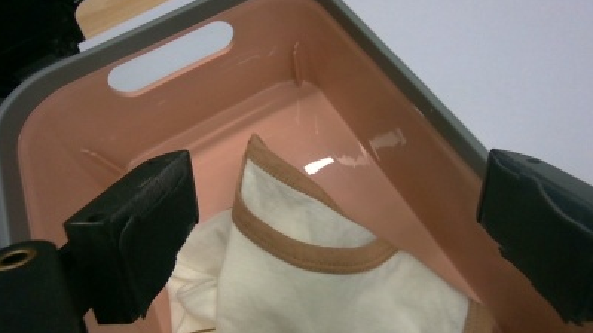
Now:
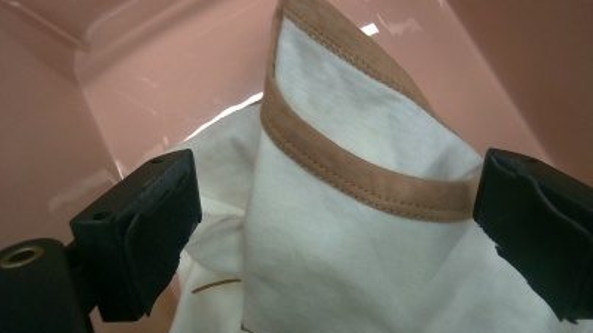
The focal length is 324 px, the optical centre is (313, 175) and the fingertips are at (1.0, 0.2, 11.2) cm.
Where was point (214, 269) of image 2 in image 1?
[197, 316]
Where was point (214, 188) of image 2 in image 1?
[203, 264]
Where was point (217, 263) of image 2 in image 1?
[199, 310]
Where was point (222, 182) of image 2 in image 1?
[208, 259]
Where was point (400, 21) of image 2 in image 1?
[339, 157]
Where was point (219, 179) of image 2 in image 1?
[206, 257]
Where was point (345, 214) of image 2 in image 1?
[279, 271]
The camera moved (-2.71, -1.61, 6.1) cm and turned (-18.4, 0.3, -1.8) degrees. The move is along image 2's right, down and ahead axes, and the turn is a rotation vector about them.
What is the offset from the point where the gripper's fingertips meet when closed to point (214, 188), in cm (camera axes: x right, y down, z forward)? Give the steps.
In image 1: (203, 264)
Lens distortion: small
Corrected for the turn = (203, 264) rotated by (18.4, -0.3, 1.8) degrees = (204, 154)
Shift in y = 154 - 188 = -34 px
Pixels from centre = 154 - 175 = -21 px
Depth = (focal length × move down - pixels from centre × move ahead) / shift = (324 × (-1.61) - (-21) × 6.1) / (-34) = (-521.64 - (-128.1)) / (-34) = -393.54 / (-34) = 11.6 cm
Right of the camera = (x - centre x) × depth / focal length = (214 - 313) × 11.6 / 324 = -3.5 cm
Down from the camera = (y - centre y) × depth / focal length = (188 - 175) × 11.6 / 324 = 0.5 cm
From the fingertips = (right, down, depth) - fingertips = (-3.5, 0.5, 11.6) - (1.0, 0.2, 11.2) = (-4.5, 0.3, 0.4) cm
Between the fingers? maybe
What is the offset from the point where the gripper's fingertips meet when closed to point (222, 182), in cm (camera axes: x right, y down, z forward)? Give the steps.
In image 1: (208, 259)
Lens distortion: small
Corrected for the turn = (208, 259) rotated by (18.4, -0.3, 1.8) degrees = (208, 150)
Shift in y = 150 - 182 = -32 px
Pixels from centre = 150 - 175 = -25 px
Depth = (focal length × move down - pixels from centre × move ahead) / shift = (324 × (-1.61) - (-25) × 6.1) / (-32) = (-521.64 - (-152.5)) / (-32) = -369.14 / (-32) = 11.5 cm
Right of the camera = (x - centre x) × depth / focal length = (222 - 313) × 11.5 / 324 = -3.2 cm
Down from the camera = (y - centre y) × depth / focal length = (182 - 175) × 11.5 / 324 = 0.2 cm
From the fingertips = (right, down, depth) - fingertips = (-3.2, 0.2, 11.5) - (1.0, 0.2, 11.2) = (-4.2, 0.0, 0.3) cm
Between the fingers? maybe
